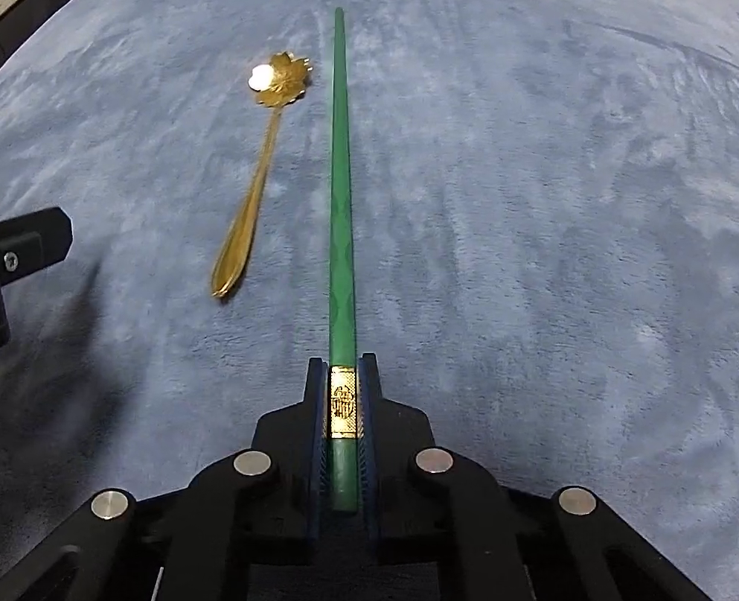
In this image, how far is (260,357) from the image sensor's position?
135 millimetres

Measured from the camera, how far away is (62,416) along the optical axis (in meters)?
0.129

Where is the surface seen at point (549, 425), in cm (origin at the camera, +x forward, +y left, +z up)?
(11.8, -5.0, -3.5)

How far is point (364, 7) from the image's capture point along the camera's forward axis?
22.0 centimetres

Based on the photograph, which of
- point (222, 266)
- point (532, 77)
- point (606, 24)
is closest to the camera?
point (222, 266)

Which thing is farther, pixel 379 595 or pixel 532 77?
pixel 532 77

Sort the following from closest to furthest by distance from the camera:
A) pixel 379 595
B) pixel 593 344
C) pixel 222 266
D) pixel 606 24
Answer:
1. pixel 379 595
2. pixel 593 344
3. pixel 222 266
4. pixel 606 24

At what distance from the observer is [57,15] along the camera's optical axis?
0.291 m

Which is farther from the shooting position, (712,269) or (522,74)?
(522,74)

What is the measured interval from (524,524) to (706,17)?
1.132 feet

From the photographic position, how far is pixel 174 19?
24.1 centimetres

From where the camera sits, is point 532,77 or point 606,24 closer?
point 532,77

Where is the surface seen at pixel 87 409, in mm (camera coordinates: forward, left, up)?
(130, 93, -39)

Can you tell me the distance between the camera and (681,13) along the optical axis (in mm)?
212

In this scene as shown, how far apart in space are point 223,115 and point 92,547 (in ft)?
0.595

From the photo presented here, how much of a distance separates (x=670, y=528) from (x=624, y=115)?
163 mm

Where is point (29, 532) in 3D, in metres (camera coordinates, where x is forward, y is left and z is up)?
(0.110, 0.113, -0.083)

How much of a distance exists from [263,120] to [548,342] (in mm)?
142

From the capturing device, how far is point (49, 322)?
0.479 feet

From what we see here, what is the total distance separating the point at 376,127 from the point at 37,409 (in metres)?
0.169

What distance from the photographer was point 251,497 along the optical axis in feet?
0.234

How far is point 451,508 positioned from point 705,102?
0.751 ft

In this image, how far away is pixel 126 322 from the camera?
5.67 inches
